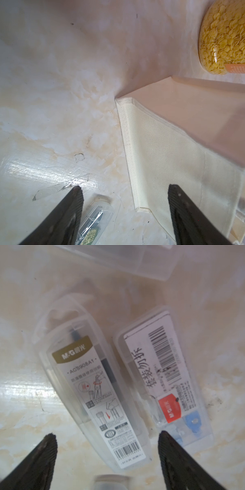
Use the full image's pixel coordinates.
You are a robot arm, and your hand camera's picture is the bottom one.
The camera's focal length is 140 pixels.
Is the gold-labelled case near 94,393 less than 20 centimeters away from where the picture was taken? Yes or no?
yes
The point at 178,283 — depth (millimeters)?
99 millimeters
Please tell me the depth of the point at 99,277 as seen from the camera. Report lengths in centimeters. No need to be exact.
9 centimeters
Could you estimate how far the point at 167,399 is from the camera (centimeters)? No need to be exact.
11 centimeters
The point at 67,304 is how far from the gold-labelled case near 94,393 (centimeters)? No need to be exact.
6 centimeters
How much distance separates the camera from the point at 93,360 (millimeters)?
87 millimeters
